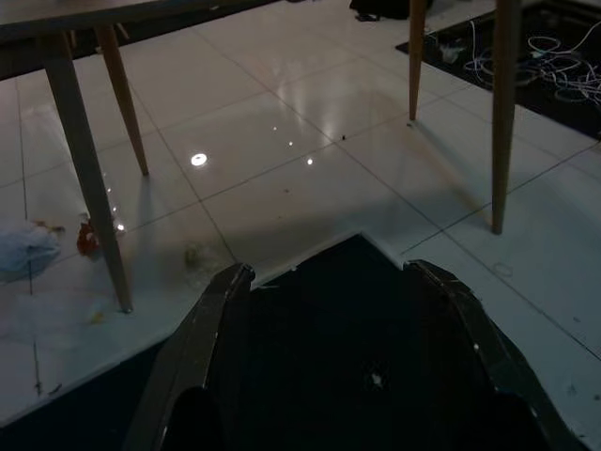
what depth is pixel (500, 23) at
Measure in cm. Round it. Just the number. 77
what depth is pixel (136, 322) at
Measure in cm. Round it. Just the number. 93
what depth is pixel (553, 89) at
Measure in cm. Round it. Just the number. 150
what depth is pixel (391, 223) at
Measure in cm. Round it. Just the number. 110
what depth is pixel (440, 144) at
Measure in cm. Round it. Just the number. 133
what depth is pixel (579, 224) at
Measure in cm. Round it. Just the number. 105
